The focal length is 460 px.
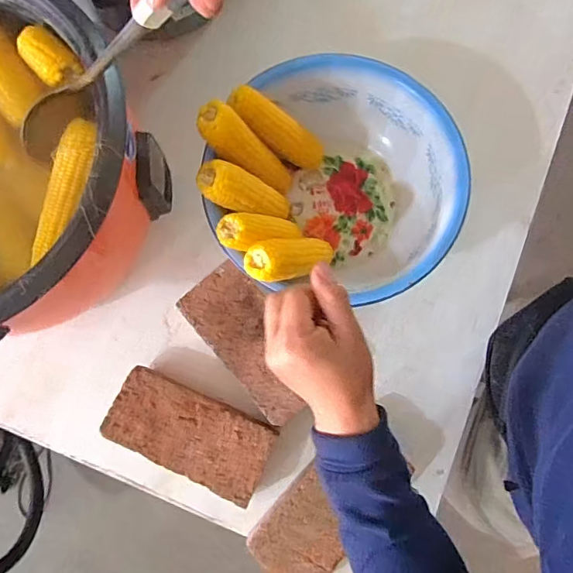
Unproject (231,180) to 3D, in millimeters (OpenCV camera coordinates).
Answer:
(-66, -129, 552)

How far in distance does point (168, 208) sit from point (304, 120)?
0.25 meters

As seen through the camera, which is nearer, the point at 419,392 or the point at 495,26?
the point at 419,392

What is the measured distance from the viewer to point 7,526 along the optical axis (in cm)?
132.4

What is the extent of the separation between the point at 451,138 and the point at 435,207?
0.303 ft

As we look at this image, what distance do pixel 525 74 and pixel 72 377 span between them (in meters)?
0.87

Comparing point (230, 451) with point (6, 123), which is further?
point (230, 451)

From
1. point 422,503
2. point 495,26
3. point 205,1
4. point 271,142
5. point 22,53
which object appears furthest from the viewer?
point 495,26

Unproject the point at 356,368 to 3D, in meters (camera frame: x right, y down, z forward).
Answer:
(0.055, 0.065, 0.360)

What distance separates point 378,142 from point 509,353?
361mm

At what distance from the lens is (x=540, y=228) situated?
5.173ft

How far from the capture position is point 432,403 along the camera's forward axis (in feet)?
2.15

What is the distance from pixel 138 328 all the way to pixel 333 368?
1.366 feet

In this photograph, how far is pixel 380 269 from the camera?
0.66 metres

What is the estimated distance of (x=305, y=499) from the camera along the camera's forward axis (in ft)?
1.95

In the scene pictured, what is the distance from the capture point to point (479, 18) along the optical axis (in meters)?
0.79

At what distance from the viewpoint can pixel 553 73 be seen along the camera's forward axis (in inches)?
29.96

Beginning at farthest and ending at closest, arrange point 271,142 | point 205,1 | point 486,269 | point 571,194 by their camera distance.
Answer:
point 571,194
point 486,269
point 271,142
point 205,1

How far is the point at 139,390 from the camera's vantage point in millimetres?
616

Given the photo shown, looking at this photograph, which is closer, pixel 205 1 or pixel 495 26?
pixel 205 1

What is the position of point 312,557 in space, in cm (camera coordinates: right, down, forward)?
(3.3, 34.5, 58.0)

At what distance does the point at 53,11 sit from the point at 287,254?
0.37 meters

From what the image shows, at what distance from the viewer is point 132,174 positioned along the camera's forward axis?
55.3 cm
